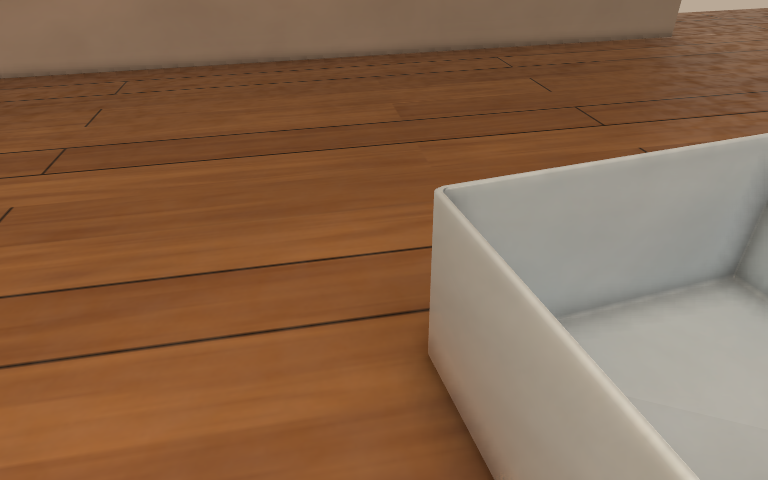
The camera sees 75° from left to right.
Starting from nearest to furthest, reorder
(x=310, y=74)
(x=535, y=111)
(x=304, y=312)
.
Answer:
1. (x=304, y=312)
2. (x=535, y=111)
3. (x=310, y=74)

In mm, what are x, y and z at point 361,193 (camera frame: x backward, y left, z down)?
(-862, 38, -80)

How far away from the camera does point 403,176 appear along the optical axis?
3.001 ft

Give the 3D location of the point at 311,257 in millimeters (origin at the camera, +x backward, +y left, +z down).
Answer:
(-703, 101, 24)

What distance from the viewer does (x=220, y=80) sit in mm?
1479

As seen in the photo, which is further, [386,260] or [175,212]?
[175,212]

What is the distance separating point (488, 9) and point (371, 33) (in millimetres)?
403

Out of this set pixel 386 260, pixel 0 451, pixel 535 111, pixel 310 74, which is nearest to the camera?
pixel 0 451

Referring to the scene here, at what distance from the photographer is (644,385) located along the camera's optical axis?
0.493 metres

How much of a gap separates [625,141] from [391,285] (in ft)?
2.203

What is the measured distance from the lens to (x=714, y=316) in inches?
22.61

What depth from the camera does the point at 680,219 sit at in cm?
54.9

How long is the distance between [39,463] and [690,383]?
0.608 meters

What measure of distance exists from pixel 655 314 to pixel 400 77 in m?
1.083

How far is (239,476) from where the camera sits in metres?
0.430

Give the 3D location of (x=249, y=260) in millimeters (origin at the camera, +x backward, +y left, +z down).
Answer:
(-700, 187, 28)

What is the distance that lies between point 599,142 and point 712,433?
0.707 m

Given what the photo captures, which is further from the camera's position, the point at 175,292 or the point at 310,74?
the point at 310,74

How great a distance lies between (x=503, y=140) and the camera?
1049 millimetres

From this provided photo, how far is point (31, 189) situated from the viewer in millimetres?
900

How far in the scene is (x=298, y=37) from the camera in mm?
1631

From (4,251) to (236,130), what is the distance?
1.721 feet
